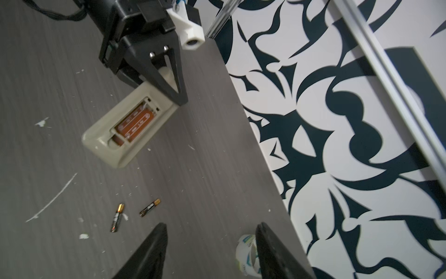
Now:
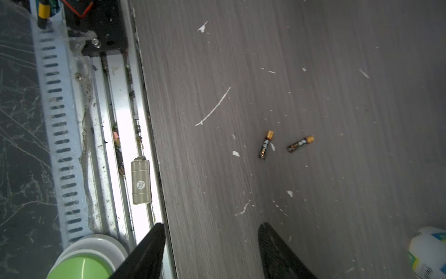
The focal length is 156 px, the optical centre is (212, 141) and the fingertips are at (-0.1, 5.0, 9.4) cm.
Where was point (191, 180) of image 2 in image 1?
out of view
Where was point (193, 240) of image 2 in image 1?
out of view
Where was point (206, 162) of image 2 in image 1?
[41, 259]
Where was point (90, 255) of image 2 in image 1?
out of view
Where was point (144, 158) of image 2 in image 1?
out of view
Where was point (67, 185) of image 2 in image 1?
out of view
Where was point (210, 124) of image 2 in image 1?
[50, 214]
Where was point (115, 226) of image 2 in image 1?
out of view
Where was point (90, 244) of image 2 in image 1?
out of view
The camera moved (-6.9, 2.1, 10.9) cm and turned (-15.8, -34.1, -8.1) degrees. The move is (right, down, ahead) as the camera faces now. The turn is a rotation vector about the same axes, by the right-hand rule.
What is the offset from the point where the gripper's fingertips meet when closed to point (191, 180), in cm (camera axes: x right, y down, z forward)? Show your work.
Same point in image 1: out of view, so can't triangulate
Depth by eye ≈ 23.0 cm
Right of the camera ≈ -3.1 cm
Down from the camera ≈ 5.4 cm
From the fingertips = (right, down, depth) − fingertips = (-3.1, 5.4, 23.0) − (-0.1, 5.0, 9.4) = (-3.0, 0.4, 13.6) cm
Is that point where the fingertips would close? no
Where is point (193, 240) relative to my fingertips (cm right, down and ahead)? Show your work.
Same point in image 1: out of view, so can't triangulate
Depth by eye ≈ 22.5 cm
Right of the camera ≈ -2.7 cm
Down from the camera ≈ 13.4 cm
From the fingertips = (right, down, depth) − fingertips = (-2.7, 13.4, 22.5) − (-0.1, 5.0, 9.4) = (-2.6, 8.4, 13.1) cm
Is that point where the fingertips would close? no
